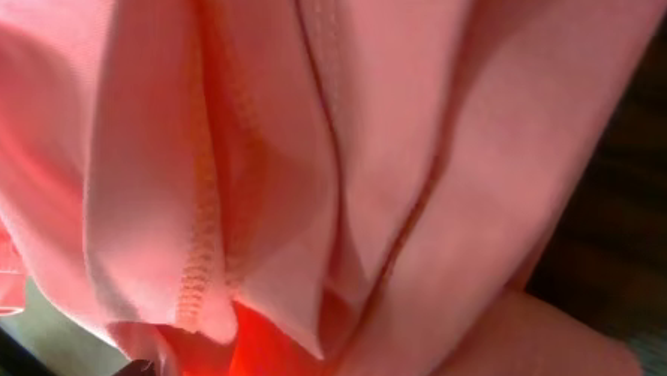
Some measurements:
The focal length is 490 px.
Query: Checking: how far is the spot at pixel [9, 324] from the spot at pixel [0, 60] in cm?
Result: 39.9cm
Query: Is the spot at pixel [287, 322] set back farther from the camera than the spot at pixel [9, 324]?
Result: no
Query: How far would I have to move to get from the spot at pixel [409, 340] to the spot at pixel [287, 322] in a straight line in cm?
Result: 2.0cm
